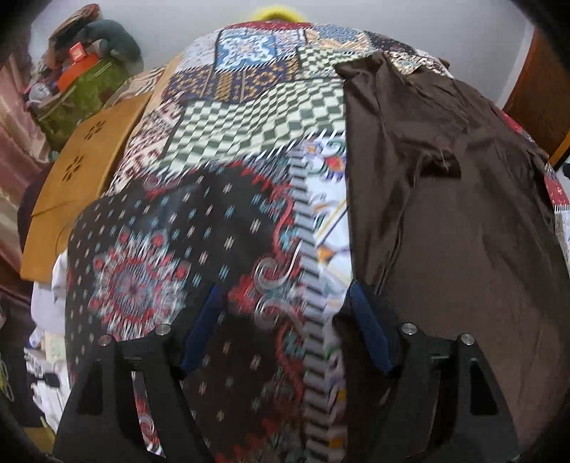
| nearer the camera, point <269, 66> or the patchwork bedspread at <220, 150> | The patchwork bedspread at <220, 150> |
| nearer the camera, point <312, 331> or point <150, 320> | Point <312, 331> |
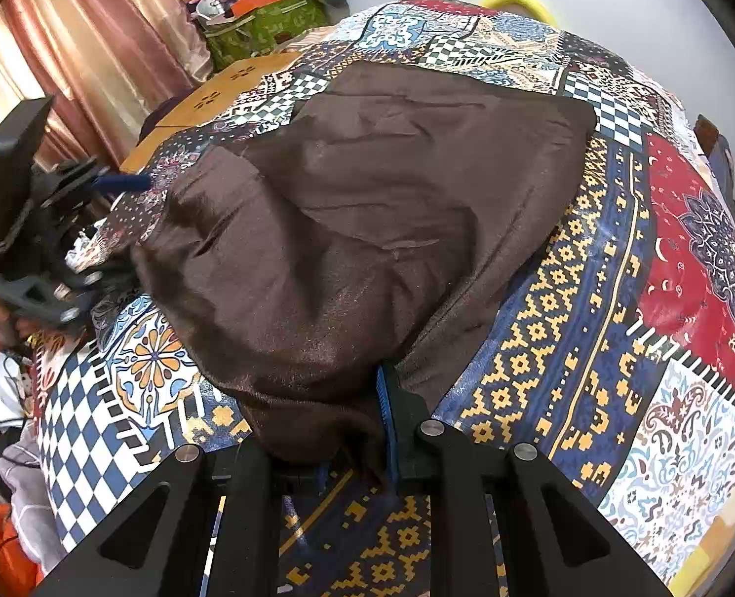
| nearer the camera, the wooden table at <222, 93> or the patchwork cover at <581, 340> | The patchwork cover |
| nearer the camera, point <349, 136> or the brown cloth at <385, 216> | The brown cloth at <385, 216> |
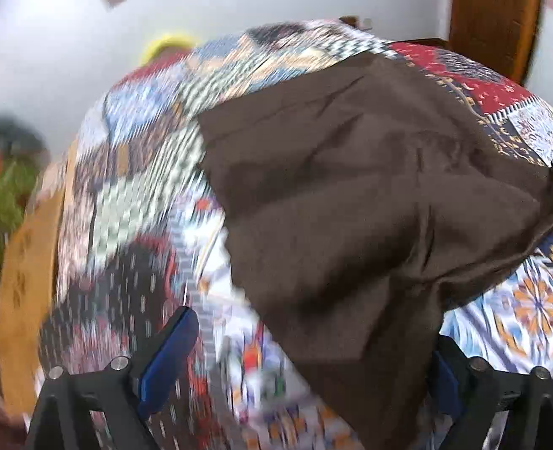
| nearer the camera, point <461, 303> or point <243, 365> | Point <461, 303> |
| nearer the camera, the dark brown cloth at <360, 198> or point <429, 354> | Point <429, 354> |
